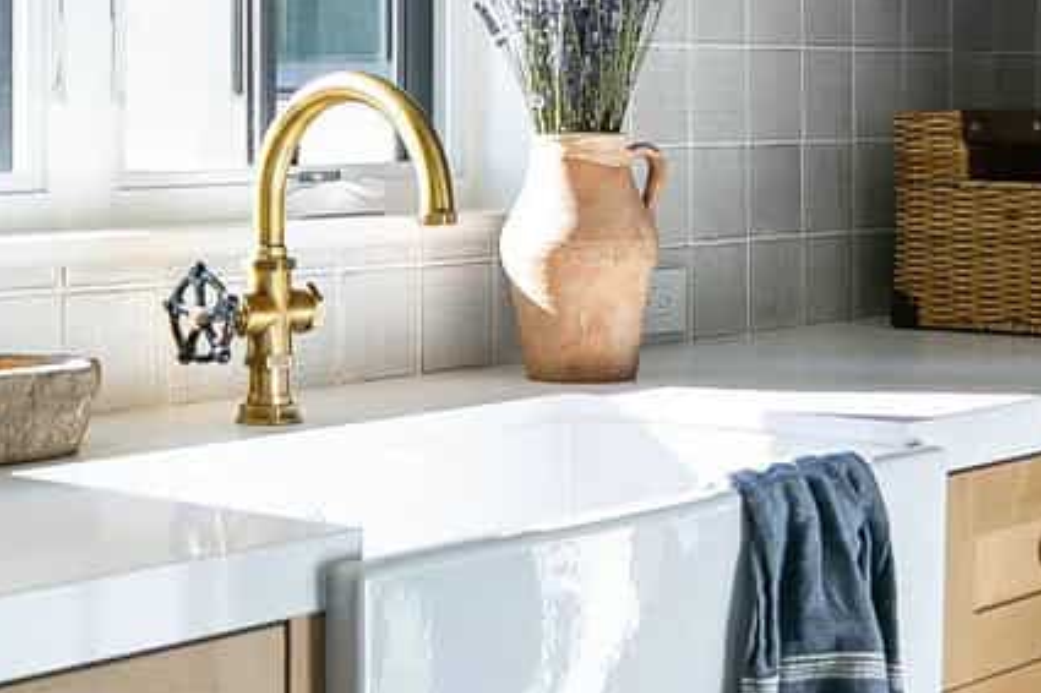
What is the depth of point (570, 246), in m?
2.547
